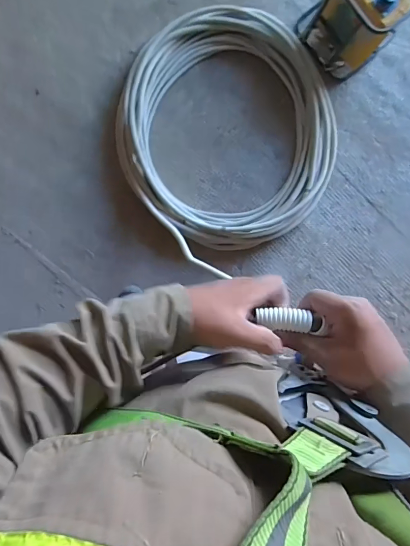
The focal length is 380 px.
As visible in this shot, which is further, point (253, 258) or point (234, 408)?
point (253, 258)

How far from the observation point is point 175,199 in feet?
4.633

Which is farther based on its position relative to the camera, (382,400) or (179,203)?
(179,203)

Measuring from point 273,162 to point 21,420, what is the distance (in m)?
1.329

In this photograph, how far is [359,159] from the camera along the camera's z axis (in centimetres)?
148.4

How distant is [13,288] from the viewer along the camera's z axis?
1.502 metres

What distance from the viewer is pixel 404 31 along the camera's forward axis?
57.39 inches

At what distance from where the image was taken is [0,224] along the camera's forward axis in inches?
58.10

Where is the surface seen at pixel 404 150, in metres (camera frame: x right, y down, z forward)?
(0.812, -0.496, 1.519)

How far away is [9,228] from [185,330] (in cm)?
135.4

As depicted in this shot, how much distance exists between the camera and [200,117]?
1.465m

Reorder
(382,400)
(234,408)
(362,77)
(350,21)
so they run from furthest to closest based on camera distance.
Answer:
1. (362,77)
2. (350,21)
3. (382,400)
4. (234,408)

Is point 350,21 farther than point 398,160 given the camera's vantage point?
No

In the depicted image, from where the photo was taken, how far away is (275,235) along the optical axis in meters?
1.437

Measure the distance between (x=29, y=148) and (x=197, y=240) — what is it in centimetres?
71.5

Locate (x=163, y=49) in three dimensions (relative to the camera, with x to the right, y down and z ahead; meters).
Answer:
(-0.148, -0.802, 1.359)

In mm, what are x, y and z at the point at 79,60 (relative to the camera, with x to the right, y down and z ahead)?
(-464, -789, 1407)

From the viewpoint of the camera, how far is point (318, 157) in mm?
1424

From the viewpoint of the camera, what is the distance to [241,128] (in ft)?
4.829

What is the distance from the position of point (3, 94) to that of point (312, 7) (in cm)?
119.7

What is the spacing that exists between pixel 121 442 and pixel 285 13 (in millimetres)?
1740

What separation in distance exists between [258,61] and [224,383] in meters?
1.419

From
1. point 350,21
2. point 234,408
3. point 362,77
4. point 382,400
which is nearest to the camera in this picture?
point 234,408
